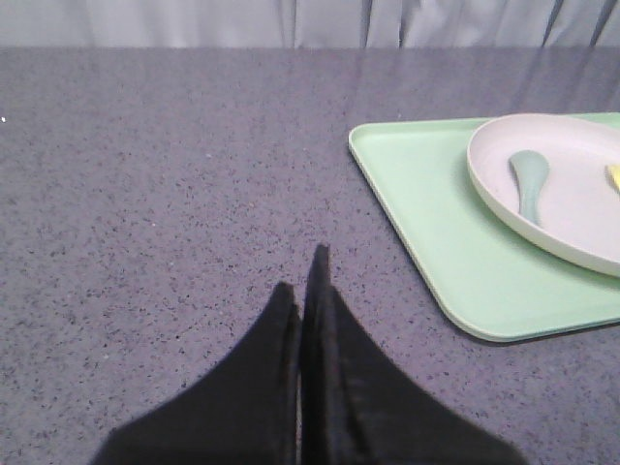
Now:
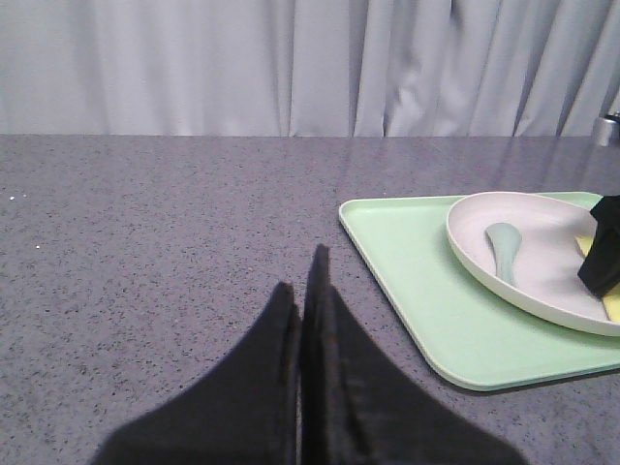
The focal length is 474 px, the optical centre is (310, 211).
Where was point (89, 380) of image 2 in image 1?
[79, 330]
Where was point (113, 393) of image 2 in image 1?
[105, 345]
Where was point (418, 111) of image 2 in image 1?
[439, 17]
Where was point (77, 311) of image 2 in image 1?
[64, 253]
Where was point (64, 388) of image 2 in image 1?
[52, 340]
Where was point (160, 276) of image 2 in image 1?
[153, 213]
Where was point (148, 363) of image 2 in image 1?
[142, 311]
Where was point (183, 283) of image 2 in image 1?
[178, 221]
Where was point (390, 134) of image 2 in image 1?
[407, 44]
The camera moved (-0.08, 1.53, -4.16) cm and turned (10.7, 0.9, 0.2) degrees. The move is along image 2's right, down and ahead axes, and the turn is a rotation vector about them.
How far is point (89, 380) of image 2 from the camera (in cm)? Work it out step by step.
Match in image 1: (79, 330)
Lens distortion: small
Corrected for the turn = (79, 330) rotated by (-10.7, -0.9, -0.2) degrees = (54, 432)
Parallax in y = 432 - 380 = 52 px
Pixels from centre = 432 - 211 = 221 px
Depth = (focal length * move down - pixels from centre * move ahead) / parallax = (474 * 1.53 - 221 * (-4.16)) / 52 = (725.22 - (-919.36)) / 52 = 1644.58 / 52 = 31.6 cm
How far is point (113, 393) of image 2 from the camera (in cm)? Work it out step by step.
Match in image 1: (105, 345)
Lens distortion: small
Corrected for the turn = (105, 345) rotated by (-10.7, -0.9, -0.2) degrees = (81, 449)
Parallax in y = 449 - 393 = 56 px
Pixels from centre = 449 - 211 = 238 px
Depth = (focal length * move down - pixels from centre * move ahead) / parallax = (474 * 1.53 - 238 * (-4.16)) / 56 = (725.22 - (-990.08)) / 56 = 1715.3 / 56 = 30.6 cm
